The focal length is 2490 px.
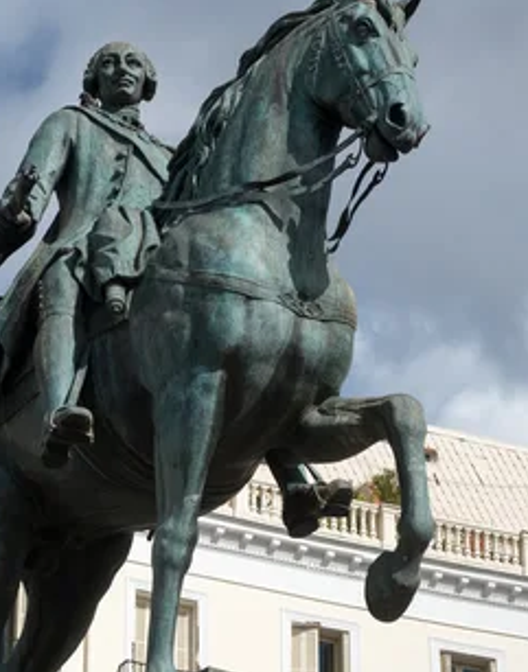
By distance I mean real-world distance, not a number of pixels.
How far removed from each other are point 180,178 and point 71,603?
203cm

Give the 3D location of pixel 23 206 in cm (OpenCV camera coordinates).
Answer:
(-103, -55, 1066)

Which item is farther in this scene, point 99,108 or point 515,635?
point 515,635

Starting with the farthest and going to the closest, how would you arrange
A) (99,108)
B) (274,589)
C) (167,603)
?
(274,589), (99,108), (167,603)

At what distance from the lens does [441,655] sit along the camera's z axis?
44005 millimetres

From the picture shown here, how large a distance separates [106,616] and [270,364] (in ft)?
99.8

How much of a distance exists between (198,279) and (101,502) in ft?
4.21

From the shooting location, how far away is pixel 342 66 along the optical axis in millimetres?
10016

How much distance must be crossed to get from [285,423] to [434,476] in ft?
131

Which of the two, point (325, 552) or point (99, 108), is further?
point (325, 552)

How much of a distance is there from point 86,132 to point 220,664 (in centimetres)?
3039

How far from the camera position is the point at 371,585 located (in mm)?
9720

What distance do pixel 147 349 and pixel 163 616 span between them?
3.57ft

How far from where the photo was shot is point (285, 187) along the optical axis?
1004 centimetres

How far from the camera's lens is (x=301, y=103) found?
10205mm

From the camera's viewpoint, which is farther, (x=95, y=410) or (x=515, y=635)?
(x=515, y=635)

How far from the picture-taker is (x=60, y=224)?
1112cm

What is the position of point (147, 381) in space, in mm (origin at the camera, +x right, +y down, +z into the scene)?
(-459, 182, 9833)

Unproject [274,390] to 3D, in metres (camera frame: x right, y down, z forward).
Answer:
(0.04, 0.21, 9.75)

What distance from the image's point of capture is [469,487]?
50.4 m

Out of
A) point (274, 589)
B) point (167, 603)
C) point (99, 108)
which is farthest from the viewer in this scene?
point (274, 589)

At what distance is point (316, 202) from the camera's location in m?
10.1

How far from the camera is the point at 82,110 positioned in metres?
11.2
